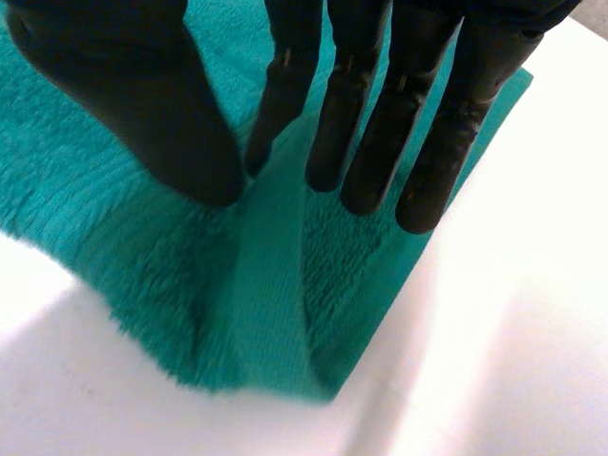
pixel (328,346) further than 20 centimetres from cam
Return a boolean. False
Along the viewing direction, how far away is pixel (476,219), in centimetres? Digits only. 19.3
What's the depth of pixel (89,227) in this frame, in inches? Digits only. 4.7
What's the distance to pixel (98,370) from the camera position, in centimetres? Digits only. 10.5
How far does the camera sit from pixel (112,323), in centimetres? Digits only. 11.1
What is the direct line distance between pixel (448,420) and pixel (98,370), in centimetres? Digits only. 11.6
